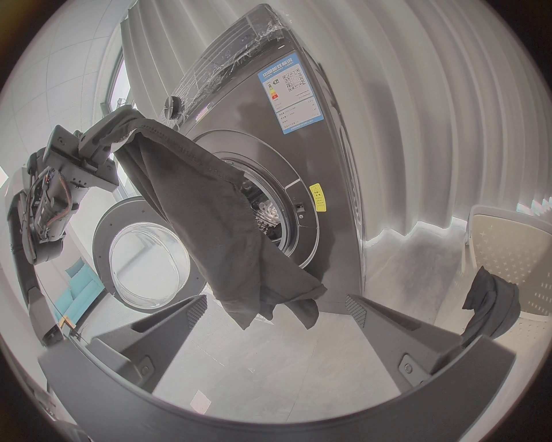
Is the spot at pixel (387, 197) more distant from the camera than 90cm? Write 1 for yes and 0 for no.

0

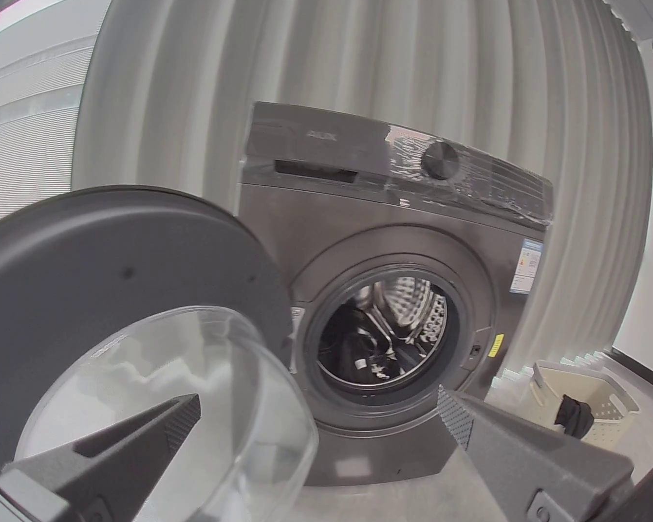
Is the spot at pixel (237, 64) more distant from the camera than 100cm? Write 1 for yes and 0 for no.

0

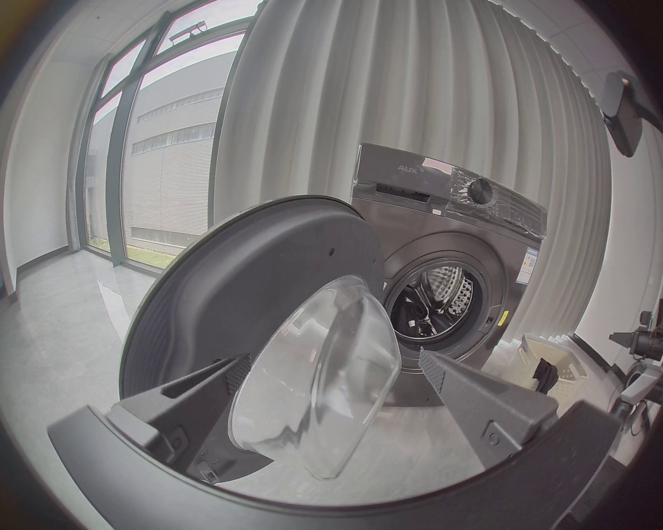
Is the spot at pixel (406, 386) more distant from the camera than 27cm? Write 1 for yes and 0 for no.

1

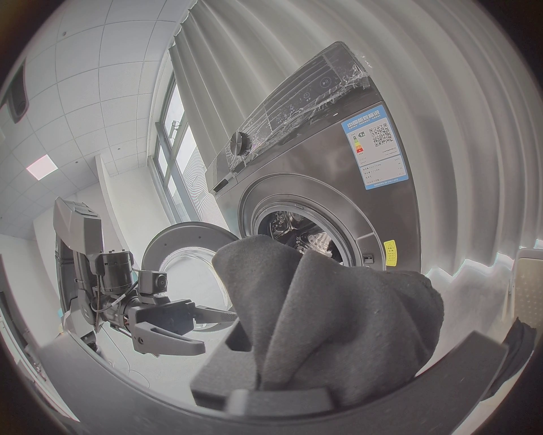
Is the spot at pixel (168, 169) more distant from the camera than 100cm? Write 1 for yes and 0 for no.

1

